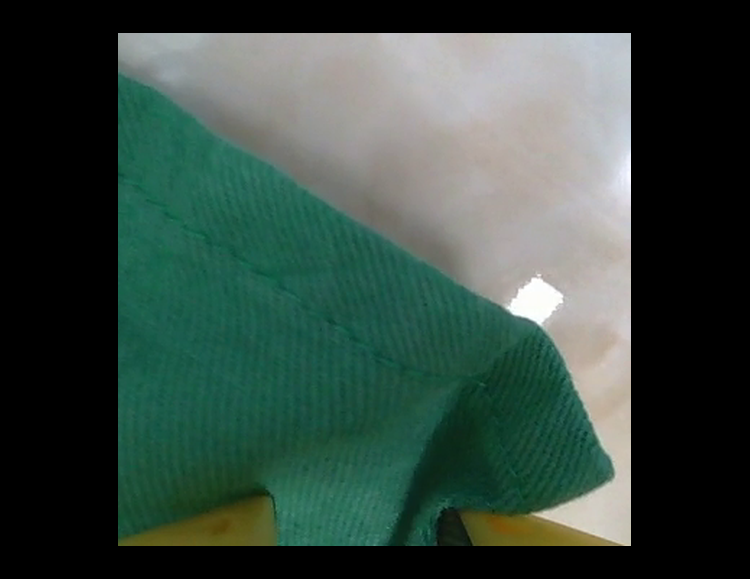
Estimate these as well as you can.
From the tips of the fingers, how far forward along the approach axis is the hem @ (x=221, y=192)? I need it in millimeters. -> 13 millimeters
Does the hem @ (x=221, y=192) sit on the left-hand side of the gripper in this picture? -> Yes
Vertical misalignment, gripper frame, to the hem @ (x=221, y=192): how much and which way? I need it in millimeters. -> Up: 52 millimeters
